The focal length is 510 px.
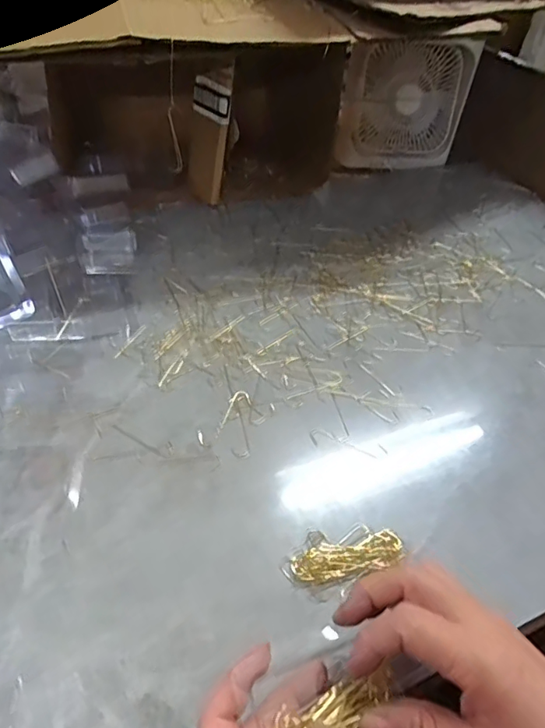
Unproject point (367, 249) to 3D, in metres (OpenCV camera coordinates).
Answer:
(0.120, -0.143, 0.634)

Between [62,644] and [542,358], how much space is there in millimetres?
482

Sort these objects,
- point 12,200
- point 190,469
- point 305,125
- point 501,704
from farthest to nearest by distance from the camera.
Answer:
point 305,125 > point 12,200 > point 190,469 > point 501,704

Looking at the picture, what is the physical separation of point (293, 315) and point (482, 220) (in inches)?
15.16

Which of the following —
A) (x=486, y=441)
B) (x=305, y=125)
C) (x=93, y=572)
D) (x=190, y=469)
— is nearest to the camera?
(x=93, y=572)

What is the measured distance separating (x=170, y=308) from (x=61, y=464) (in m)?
0.201

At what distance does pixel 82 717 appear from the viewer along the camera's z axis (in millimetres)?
269

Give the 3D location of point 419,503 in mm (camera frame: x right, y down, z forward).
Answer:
(110, 105, 381)

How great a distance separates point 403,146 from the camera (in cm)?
85.8

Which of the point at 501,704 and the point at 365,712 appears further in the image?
the point at 365,712

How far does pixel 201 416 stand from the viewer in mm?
421

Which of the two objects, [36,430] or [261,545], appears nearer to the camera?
[261,545]

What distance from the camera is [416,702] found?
247 millimetres

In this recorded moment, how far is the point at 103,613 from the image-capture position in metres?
0.305

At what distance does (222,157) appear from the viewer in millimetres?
640

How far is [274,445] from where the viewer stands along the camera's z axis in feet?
1.343

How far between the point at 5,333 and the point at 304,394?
0.887 feet

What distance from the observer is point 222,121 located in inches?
24.10

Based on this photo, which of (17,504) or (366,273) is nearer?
(17,504)

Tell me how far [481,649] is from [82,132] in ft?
2.622

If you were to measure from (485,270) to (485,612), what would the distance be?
0.476 m

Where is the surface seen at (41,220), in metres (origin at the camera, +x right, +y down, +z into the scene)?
(-0.267, -0.165, 0.586)

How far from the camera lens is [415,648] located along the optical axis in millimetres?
236
